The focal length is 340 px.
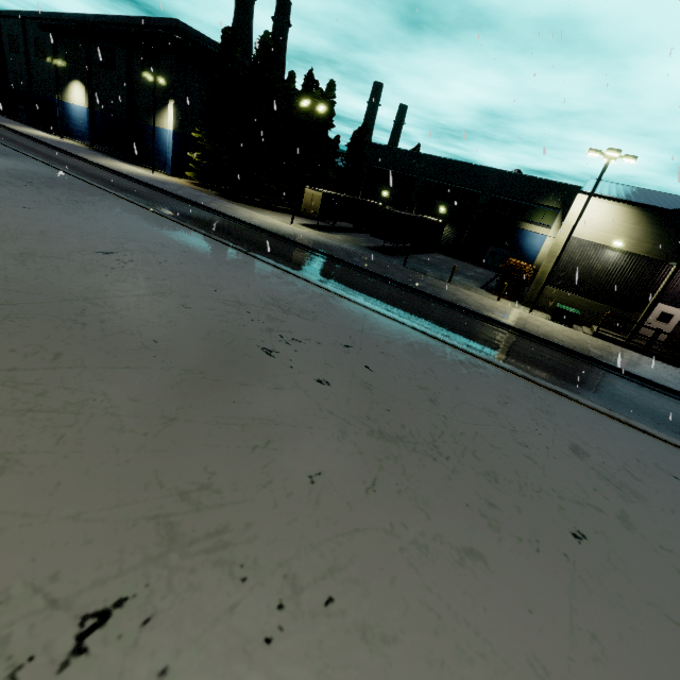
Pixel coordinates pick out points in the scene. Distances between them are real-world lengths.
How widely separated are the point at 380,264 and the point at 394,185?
2313cm

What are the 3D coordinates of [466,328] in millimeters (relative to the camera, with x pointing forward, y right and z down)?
(16750, 6255, -550)

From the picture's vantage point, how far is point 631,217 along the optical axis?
2109 cm

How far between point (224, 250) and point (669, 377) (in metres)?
22.9

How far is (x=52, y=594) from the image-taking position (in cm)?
39

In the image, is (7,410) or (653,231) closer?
(7,410)

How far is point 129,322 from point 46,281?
360 millimetres

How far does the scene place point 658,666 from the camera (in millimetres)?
488

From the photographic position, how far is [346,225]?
43.7 metres

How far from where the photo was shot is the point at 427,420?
0.90 metres

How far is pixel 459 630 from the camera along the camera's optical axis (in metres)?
0.47

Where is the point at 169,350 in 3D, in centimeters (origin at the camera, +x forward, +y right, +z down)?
(89, -45, 3)

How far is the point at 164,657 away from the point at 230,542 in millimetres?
138

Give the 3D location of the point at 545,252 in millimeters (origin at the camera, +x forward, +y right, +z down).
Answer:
(36000, 21769, -9281)

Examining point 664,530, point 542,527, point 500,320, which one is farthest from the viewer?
point 500,320

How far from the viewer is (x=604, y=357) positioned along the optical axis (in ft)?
56.7

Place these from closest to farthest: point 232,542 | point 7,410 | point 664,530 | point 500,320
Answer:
point 232,542 → point 7,410 → point 664,530 → point 500,320

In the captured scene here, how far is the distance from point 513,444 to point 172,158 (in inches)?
2079

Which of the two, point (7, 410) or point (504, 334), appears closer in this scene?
point (7, 410)

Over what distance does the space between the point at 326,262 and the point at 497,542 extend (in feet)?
72.6

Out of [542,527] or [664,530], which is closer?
[542,527]

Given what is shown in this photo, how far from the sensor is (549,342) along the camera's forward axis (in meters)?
17.5

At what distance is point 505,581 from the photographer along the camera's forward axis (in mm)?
546
